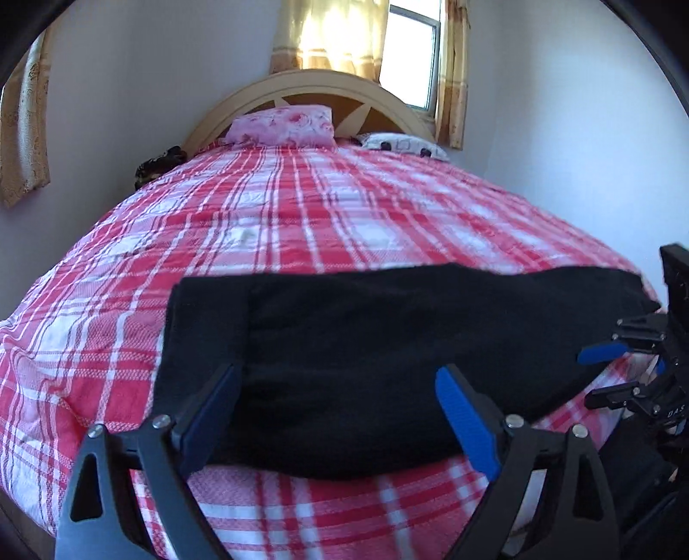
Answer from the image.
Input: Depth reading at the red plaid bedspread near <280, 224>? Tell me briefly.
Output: Maybe 325 mm.
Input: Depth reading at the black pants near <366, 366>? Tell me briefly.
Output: Maybe 138 mm.
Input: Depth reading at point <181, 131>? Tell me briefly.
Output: Maybe 1288 mm.
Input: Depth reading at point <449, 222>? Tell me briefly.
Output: Maybe 410 mm.
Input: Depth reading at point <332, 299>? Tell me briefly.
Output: Maybe 168 mm.
